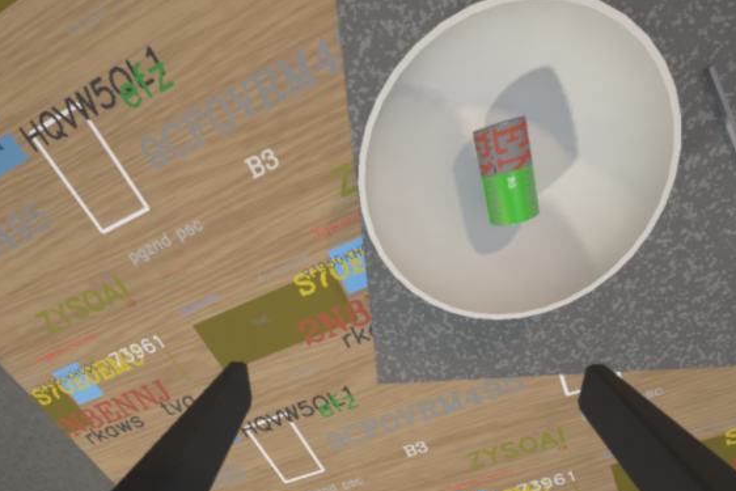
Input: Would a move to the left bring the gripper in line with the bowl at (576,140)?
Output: No
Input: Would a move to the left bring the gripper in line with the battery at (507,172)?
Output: No
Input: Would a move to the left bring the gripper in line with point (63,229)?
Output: Yes
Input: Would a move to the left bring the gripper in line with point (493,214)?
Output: No
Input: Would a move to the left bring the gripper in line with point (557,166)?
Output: No
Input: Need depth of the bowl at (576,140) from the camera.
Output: 0.202m
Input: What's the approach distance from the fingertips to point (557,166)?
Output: 0.150m
